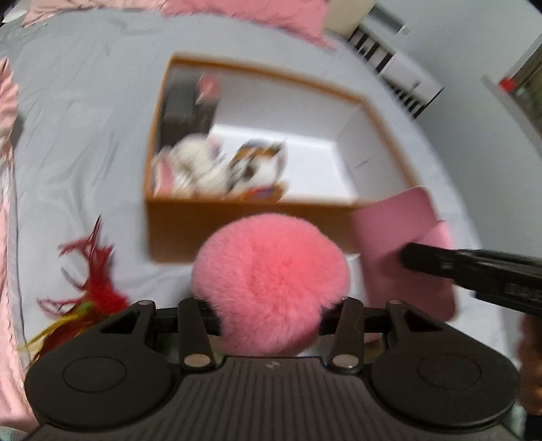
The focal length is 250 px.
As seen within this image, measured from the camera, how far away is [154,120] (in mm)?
172

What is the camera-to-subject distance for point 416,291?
0.495ft

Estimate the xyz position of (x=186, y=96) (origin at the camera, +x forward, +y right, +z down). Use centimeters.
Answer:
(25.7, -10.1, -15.4)

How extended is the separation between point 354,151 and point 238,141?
186mm

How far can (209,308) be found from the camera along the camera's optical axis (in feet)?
0.330

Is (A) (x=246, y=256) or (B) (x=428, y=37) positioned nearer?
(A) (x=246, y=256)

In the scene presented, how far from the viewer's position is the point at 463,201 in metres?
1.164

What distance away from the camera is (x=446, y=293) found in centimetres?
13.3

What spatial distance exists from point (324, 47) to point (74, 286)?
3.468ft

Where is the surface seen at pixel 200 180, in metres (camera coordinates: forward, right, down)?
(0.226, -0.067, -0.043)

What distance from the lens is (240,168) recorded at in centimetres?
26.0

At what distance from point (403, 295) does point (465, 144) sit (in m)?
1.480

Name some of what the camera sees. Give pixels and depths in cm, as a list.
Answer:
- red feather toy (98, 291): 17.0 cm
- fluffy pink pom-pom (271, 281): 10.5 cm
- orange box (178, 230): 18.5 cm

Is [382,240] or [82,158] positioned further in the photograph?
[82,158]

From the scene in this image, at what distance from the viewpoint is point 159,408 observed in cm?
4.1

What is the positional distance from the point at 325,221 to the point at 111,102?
370mm

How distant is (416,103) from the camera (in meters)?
1.242

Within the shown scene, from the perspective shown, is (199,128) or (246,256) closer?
(246,256)
